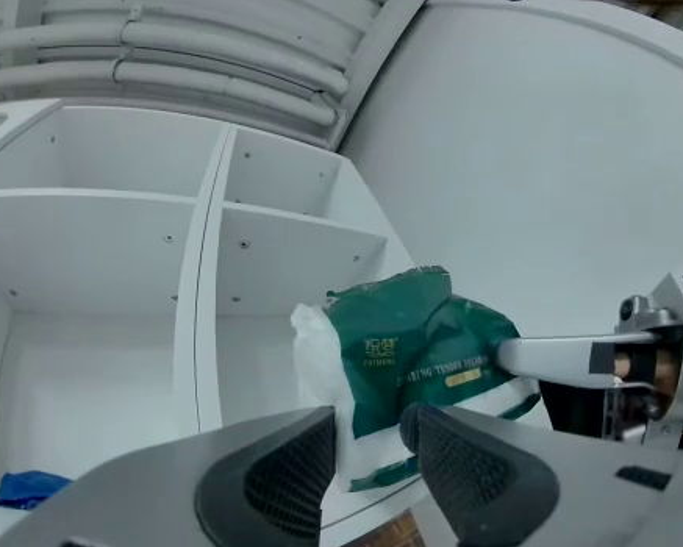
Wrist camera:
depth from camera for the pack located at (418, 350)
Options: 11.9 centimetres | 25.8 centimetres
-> 11.9 centimetres
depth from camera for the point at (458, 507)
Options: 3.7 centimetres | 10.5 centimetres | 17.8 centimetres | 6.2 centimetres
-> 6.2 centimetres
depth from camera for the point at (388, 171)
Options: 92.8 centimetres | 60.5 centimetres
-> 92.8 centimetres
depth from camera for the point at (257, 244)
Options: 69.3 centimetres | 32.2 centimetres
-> 32.2 centimetres
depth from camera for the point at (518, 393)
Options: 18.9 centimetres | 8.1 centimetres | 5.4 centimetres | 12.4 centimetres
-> 12.4 centimetres
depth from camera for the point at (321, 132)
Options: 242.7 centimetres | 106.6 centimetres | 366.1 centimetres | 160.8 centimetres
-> 106.6 centimetres
